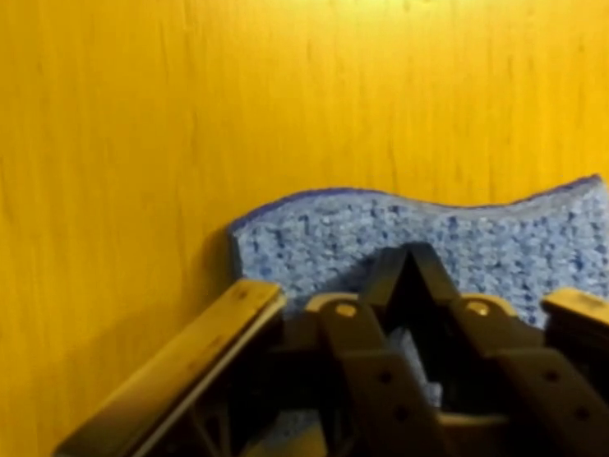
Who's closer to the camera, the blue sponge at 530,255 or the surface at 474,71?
The blue sponge at 530,255.
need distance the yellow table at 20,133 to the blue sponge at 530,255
5.7 in.
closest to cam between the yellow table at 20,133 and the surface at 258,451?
The surface at 258,451.
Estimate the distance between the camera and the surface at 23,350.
7.1 in.
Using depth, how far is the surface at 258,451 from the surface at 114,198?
4.0 in.
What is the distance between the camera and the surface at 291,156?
7.2 in.
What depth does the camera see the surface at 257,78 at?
7.0 in.
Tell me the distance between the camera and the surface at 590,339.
4.7 in.
